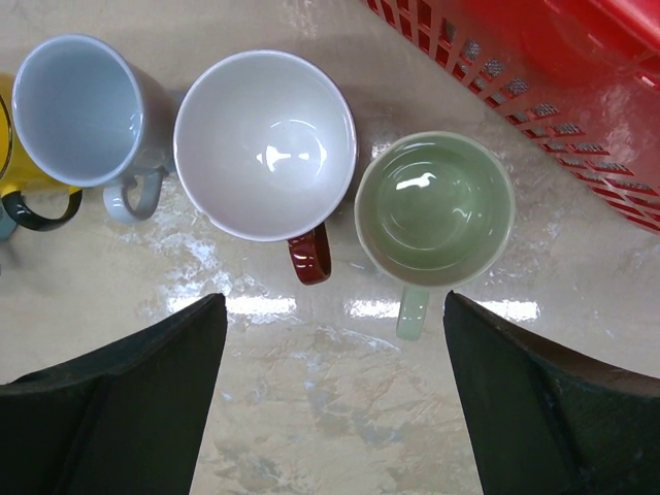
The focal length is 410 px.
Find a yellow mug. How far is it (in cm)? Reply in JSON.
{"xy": [22, 175], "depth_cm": 27.4}
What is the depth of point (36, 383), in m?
0.069
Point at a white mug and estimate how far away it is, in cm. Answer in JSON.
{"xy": [95, 119], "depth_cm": 28.3}
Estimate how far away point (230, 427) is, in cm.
36.5
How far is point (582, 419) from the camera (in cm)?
6.5
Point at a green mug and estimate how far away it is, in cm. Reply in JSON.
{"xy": [436, 200], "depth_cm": 30.1}
